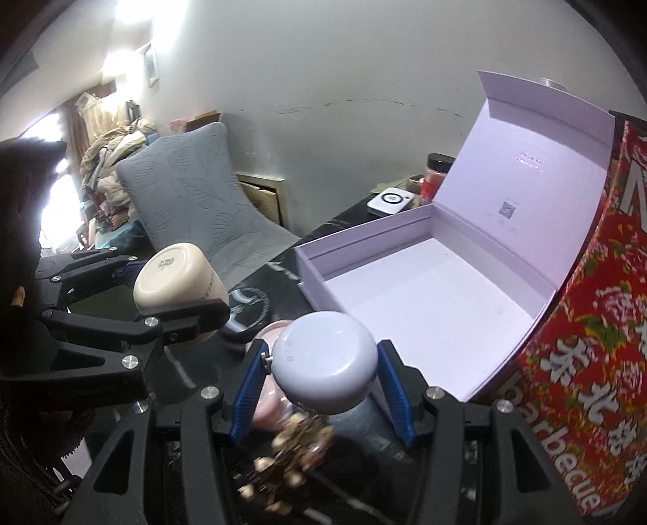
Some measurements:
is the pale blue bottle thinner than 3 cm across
no
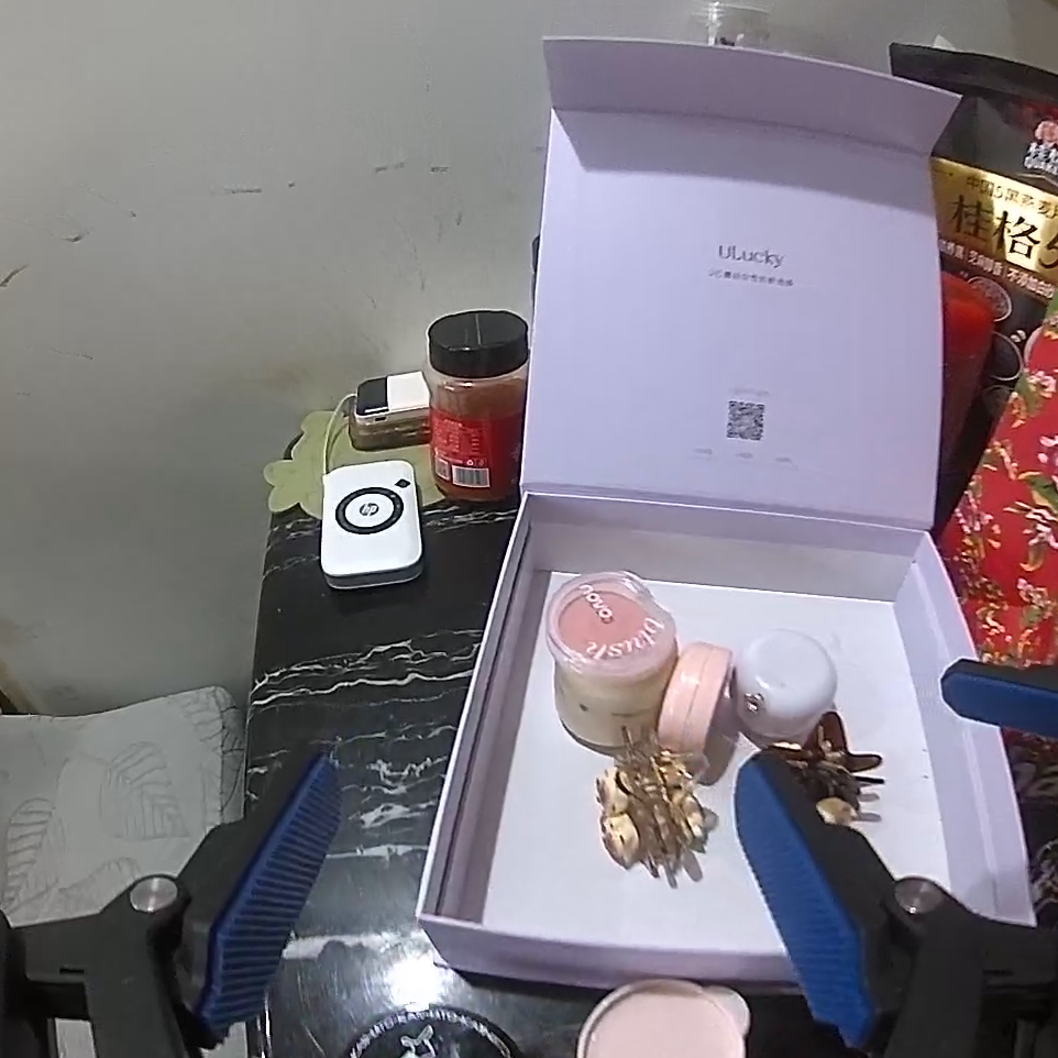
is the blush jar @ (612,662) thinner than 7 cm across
yes
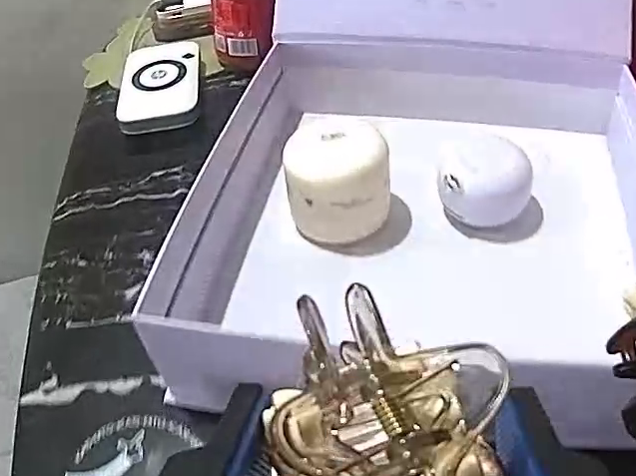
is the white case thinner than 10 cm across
yes
